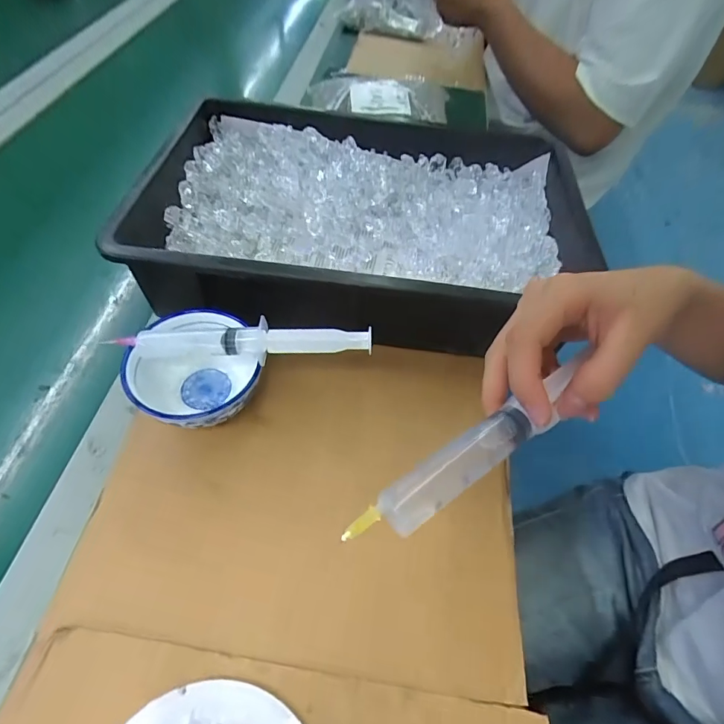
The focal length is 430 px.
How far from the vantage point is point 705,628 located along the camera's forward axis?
0.345 metres

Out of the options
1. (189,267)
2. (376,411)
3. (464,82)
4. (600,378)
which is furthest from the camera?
(464,82)

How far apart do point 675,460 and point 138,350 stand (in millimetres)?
584

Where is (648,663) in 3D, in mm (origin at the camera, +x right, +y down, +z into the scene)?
(238, 250, 361)

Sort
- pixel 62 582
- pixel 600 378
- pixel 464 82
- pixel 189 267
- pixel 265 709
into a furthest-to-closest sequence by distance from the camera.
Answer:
1. pixel 464 82
2. pixel 189 267
3. pixel 62 582
4. pixel 265 709
5. pixel 600 378

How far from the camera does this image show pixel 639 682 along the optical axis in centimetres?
36.2

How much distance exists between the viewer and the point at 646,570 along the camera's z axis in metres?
0.389

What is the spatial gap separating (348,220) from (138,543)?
373mm

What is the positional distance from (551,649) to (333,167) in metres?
0.521

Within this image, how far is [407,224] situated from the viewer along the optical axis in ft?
1.644

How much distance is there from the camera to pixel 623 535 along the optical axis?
417 mm

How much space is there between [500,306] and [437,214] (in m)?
0.202

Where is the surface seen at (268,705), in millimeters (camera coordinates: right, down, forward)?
(-53, 195, 247)

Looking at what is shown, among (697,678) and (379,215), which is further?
(379,215)

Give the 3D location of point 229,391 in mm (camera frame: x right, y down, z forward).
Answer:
(-110, 24, 361)

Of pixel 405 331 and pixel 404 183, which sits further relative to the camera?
pixel 404 183

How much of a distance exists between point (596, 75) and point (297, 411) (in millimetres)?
617

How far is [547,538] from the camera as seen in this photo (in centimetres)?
42.3

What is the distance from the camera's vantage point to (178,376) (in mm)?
365

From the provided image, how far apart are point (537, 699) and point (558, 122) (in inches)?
30.06

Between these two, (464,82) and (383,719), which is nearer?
(383,719)

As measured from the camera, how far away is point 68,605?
270 mm

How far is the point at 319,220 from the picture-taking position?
18.82 inches
